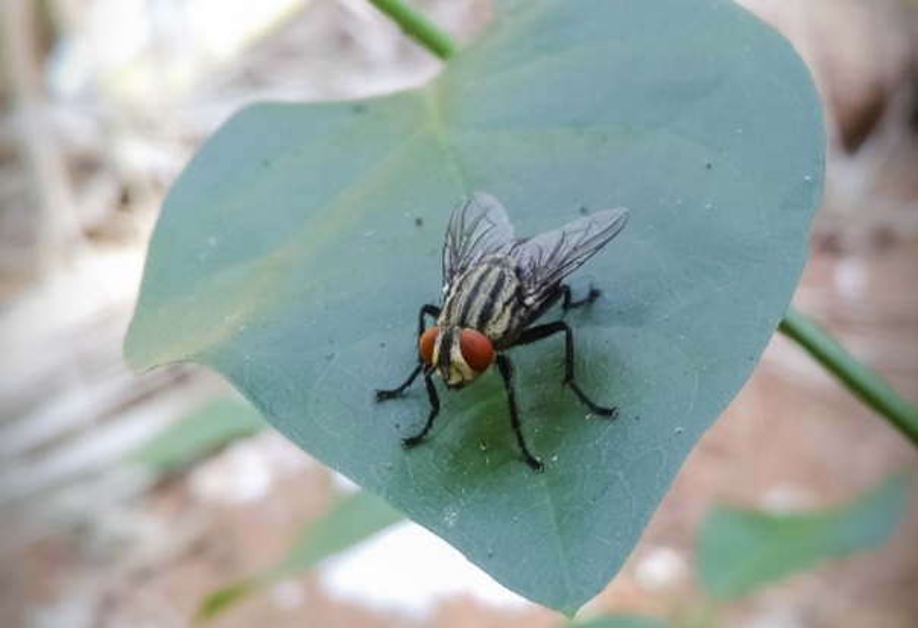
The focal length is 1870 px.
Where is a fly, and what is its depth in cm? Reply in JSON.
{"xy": [503, 301], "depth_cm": 10.7}
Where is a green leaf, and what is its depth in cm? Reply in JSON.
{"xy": [791, 539], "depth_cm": 15.7}
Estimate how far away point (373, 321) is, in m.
0.096
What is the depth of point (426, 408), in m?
0.094
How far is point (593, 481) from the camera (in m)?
0.087
